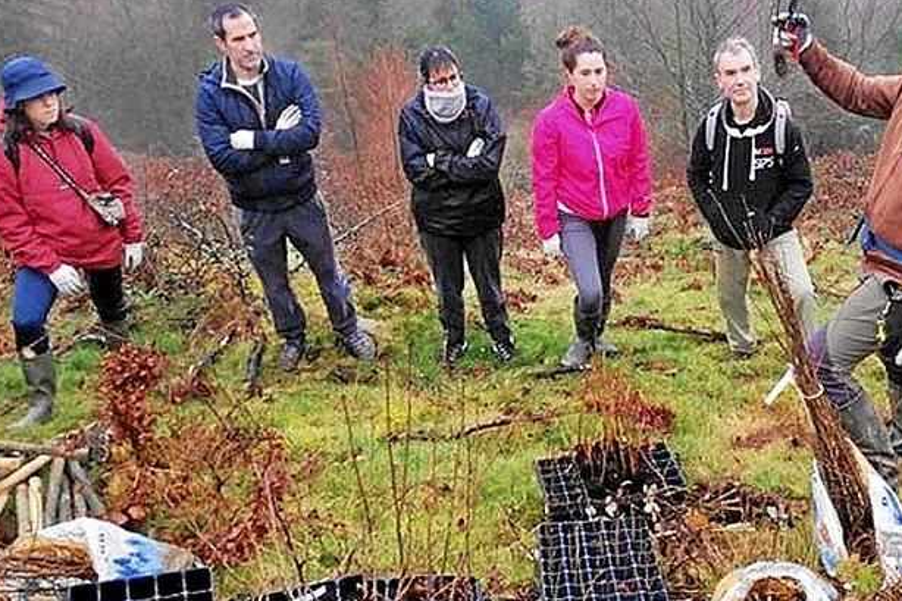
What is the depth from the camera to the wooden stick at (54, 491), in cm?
366.5
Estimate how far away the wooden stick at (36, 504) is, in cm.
358.9
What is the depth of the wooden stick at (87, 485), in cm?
376.6
